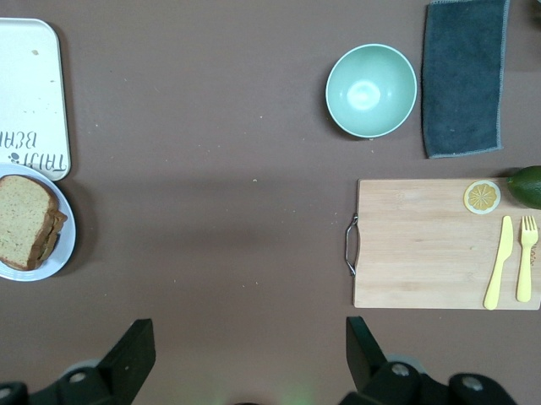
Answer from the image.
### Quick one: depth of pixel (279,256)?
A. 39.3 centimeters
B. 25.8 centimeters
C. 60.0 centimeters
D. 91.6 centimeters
C. 60.0 centimeters

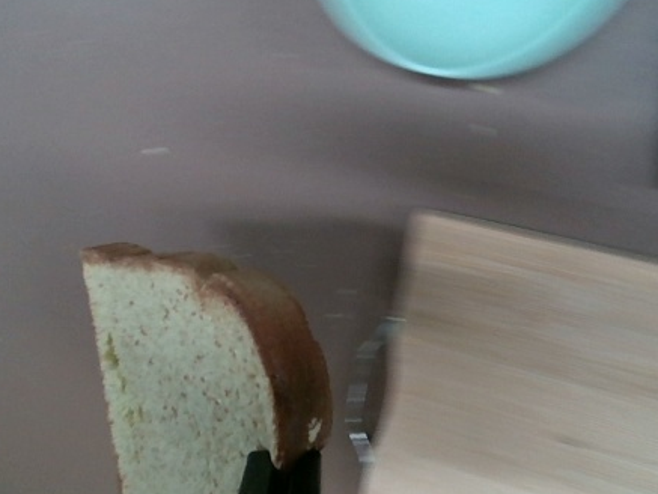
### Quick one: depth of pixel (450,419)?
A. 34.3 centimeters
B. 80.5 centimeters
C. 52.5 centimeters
A. 34.3 centimeters

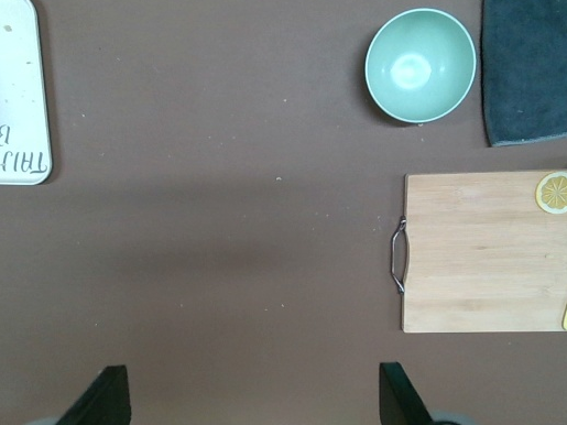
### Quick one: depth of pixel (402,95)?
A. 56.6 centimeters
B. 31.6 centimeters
A. 56.6 centimeters

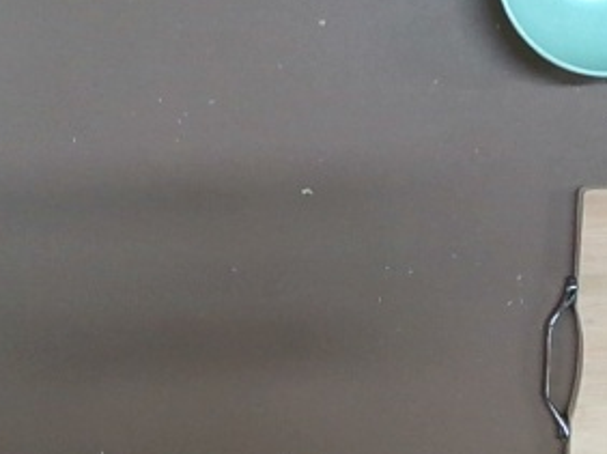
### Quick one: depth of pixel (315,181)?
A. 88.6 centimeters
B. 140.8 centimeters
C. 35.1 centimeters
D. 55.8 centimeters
D. 55.8 centimeters

